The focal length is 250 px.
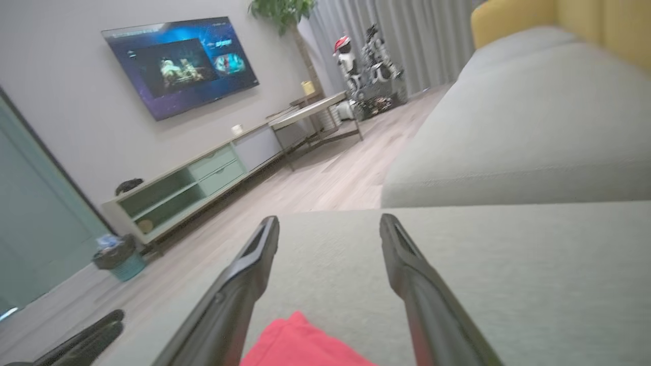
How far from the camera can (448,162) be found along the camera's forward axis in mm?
520

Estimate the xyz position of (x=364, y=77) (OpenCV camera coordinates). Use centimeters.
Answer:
(51.8, -169.7, 335.3)

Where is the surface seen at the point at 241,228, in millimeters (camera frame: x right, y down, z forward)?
(-568, 171, 1683)

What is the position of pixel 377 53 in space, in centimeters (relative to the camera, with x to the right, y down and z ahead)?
(64.1, -185.4, 307.7)

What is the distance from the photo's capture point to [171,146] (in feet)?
7.20

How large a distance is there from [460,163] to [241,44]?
9.633ft

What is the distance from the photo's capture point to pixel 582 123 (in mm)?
419

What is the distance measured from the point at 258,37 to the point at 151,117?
63.57 inches

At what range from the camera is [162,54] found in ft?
6.89

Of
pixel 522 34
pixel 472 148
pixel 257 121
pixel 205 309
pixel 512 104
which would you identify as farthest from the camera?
pixel 257 121

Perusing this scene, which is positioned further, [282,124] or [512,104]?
[282,124]

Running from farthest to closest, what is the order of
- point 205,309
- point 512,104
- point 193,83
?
point 193,83, point 512,104, point 205,309

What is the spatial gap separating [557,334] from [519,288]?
0.04 meters

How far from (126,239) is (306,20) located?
11.690ft

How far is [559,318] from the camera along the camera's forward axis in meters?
0.17

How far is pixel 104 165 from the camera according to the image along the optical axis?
1865 mm

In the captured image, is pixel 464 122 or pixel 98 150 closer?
pixel 464 122

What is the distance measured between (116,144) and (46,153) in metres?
0.42

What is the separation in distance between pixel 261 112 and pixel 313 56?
4.498 ft

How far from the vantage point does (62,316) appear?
1.63 m

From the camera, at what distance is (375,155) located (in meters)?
1.84

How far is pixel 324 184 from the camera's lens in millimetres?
1754

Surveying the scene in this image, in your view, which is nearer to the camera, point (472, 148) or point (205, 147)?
point (472, 148)
